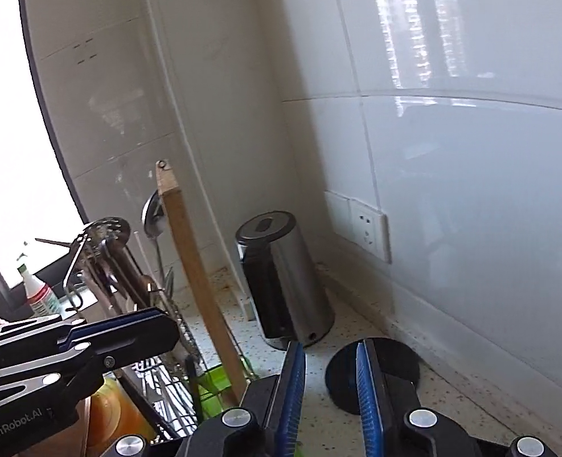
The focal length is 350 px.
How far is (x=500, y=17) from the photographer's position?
8.43 inches

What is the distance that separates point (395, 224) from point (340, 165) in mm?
141

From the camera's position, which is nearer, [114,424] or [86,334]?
[86,334]

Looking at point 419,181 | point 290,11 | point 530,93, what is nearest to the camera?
point 530,93

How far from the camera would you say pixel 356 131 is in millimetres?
488

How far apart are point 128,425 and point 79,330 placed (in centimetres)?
54.9

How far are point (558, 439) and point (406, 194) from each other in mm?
393

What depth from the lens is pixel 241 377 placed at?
0.33 meters

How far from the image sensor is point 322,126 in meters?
0.57

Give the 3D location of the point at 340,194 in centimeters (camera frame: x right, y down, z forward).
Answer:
(10.2, -6.1, 60.5)

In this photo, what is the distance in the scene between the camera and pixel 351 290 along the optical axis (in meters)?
0.70

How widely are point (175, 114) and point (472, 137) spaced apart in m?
0.53

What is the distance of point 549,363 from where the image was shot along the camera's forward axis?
0.29 metres

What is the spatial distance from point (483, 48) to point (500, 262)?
0.23 metres

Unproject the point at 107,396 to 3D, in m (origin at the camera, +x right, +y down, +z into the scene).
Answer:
(-0.356, 0.314, 0.577)

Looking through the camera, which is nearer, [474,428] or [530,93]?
[530,93]

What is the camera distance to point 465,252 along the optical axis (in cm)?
37.4

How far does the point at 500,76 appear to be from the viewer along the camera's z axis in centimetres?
24.4

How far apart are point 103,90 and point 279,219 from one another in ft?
1.68

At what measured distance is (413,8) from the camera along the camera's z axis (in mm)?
296

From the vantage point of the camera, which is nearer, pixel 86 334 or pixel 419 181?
pixel 86 334

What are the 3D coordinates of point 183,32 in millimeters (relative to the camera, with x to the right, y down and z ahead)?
(-189, -362, 559)

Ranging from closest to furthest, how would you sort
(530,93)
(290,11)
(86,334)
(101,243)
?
(86,334)
(530,93)
(101,243)
(290,11)
